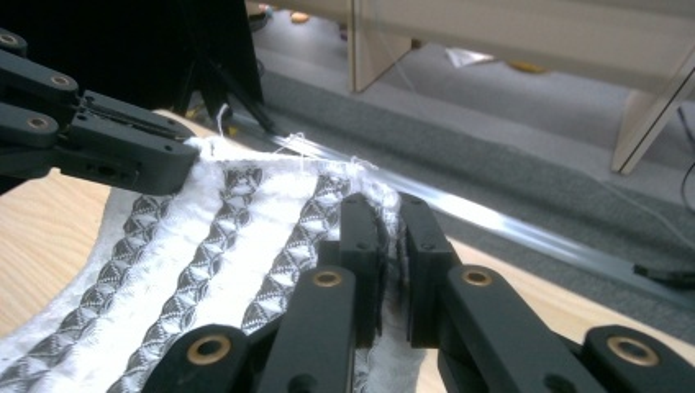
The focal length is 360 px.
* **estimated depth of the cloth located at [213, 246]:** 14 cm
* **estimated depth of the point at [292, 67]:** 200 cm
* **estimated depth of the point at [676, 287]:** 101 cm
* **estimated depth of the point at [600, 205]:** 125 cm
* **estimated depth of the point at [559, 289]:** 36 cm
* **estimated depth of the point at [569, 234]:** 117 cm
